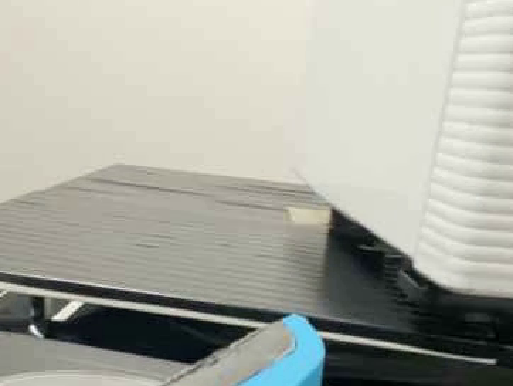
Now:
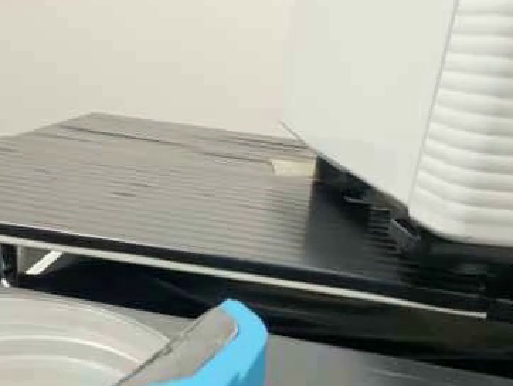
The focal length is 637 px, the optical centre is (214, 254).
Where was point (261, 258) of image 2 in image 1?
[277, 308]
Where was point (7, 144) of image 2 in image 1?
[37, 198]
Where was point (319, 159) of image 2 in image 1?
[332, 208]
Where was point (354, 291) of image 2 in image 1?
[367, 339]
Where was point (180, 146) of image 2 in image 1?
[200, 196]
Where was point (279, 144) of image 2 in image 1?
[293, 190]
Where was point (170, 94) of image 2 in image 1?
[190, 143]
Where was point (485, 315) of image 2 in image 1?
[494, 362]
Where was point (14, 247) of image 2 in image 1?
[43, 299]
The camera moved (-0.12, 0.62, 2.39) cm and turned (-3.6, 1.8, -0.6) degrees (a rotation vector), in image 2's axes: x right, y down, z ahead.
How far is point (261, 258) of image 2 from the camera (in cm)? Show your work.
Match in image 1: (277, 308)
Lens distortion: small
Corrected for the turn = (277, 308) rotated by (3.6, -1.8, 0.6) degrees = (256, 268)
Shift in y = 268 - 258 = 10 px
Pixels from centre = 268 - 254 = 14 px
Depth = (focal length * move down - pixels from centre * move ahead) / shift = (637 * 0.62 - 14 * 2.39) / 10 = (394.94 - 33.46) / 10 = 361.48 / 10 = 36.1 cm
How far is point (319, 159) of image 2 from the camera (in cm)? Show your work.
Match in image 1: (332, 208)
Lens distortion: small
Corrected for the turn = (332, 208) rotated by (3.6, -1.8, 0.6) degrees = (313, 169)
Shift in y = 169 - 159 = 10 px
Pixels from centre = 169 - 254 = -85 px
Depth = (focal length * move down - pixels from centre * move ahead) / shift = (637 * 0.62 - (-85) * 2.39) / 10 = (394.94 - (-203.15)) / 10 = 598.09 / 10 = 59.8 cm
